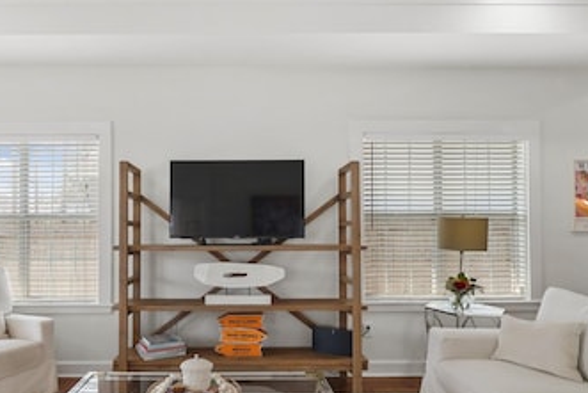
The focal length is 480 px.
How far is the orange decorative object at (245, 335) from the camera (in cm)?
339.1
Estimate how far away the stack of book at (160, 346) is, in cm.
330.5
